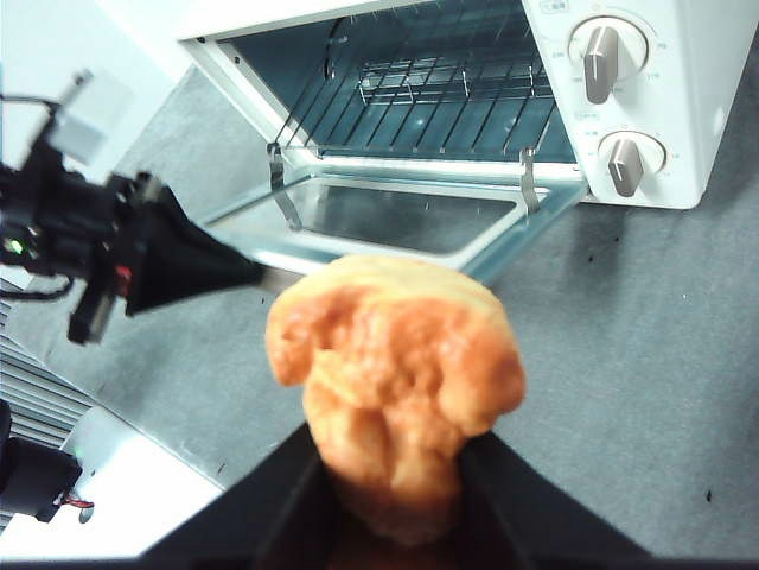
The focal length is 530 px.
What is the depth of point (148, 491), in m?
0.472
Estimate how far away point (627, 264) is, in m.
0.363
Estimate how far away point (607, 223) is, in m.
0.386
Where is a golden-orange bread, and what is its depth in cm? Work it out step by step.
Location: (399, 344)
Edges: (314, 437), (511, 333)
Size in the image = √((511 - 314)² + (437 - 333)²) = 223 px
Physical size ≈ 3.7 cm
Distance from the camera = focal length · physical size / size in the image = 530 · 3.7 / 223 = 8.8 cm
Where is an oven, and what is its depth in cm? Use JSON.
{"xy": [435, 130], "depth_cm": 50.2}
